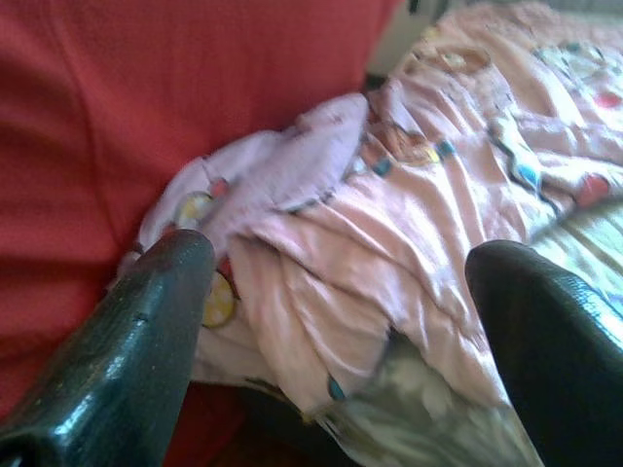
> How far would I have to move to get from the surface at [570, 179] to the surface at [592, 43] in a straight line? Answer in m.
0.73 m or so.
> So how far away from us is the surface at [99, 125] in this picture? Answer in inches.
13 in or so.
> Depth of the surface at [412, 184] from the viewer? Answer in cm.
Roughly 49 cm.
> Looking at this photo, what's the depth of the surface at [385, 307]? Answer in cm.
Around 38 cm.
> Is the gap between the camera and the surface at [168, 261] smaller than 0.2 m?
yes
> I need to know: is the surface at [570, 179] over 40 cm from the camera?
yes
